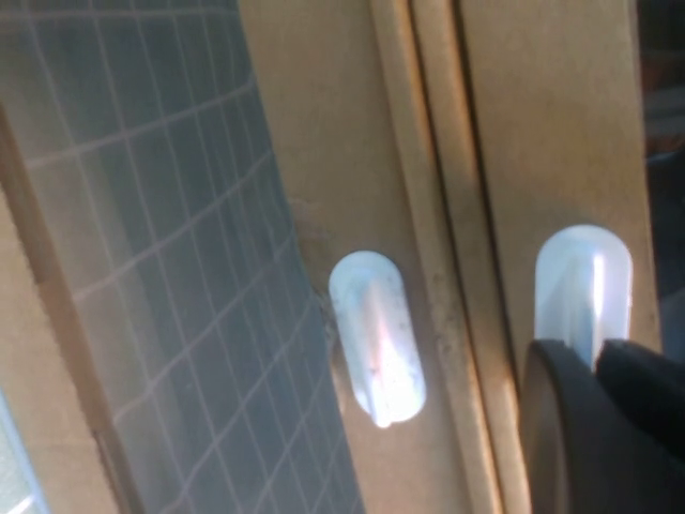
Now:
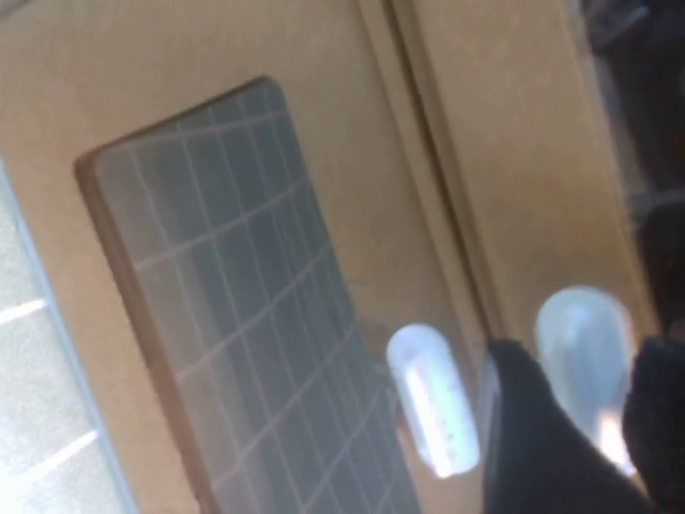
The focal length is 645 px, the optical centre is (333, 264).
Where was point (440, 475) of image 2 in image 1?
[377, 424]
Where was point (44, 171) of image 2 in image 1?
out of view
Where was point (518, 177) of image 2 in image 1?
[507, 79]
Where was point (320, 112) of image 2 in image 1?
out of view
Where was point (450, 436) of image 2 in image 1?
[392, 381]
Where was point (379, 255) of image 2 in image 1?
[329, 166]
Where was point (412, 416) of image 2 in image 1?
[352, 356]
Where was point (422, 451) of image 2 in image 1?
[359, 396]
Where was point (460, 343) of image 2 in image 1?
[416, 276]
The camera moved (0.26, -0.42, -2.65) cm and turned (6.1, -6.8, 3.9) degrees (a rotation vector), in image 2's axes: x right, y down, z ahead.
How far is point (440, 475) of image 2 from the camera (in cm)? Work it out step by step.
Match in image 1: (377, 424)
Lens distortion: small
With the camera's turn undone = (377, 424) rotated by (-6.1, 6.8, -3.9) degrees = (472, 496)
Disparity in x = 472 - 440 = 32 px
Pixels from centre = 472 - 333 = 139 px
Depth = (focal length * move right - pixels from centre * move ahead) / disparity = (645 * 0.26 - 139 * (-2.65)) / 32 = (167.7 - (-368.35)) / 32 = 536.05 / 32 = 16.8 cm
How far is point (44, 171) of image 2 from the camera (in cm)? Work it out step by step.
Match in image 1: out of view, so can't triangulate
Depth by eye: about 19.8 cm
